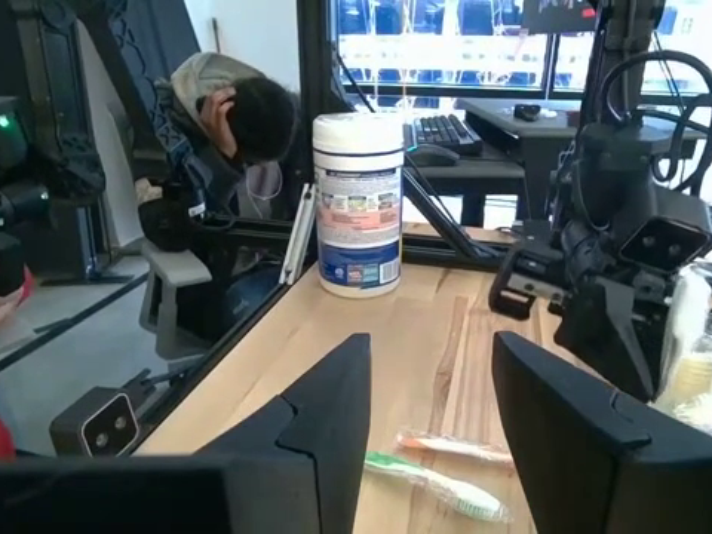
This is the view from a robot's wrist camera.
[request] How far into the scene is the spot at pixel <419, 67>, counting from the camera (m)? Digits only.
[reply] 3.296
[request] camera to the spot at pixel <312, 174> distance pls
[m] Digits only.
[reply] 0.703
[request] how far away is the spot at pixel <361, 383> from the camera in this shot
[m] Digits only.
[reply] 0.089
[request] Which is closer to the camera if you compare the spot at pixel <86, 416> and the spot at pixel <58, 408>?
[reply] spot at pixel <86, 416>
[request] Let me know the depth of the spot at pixel <126, 249>. [m] Digits only.
[reply] 2.908
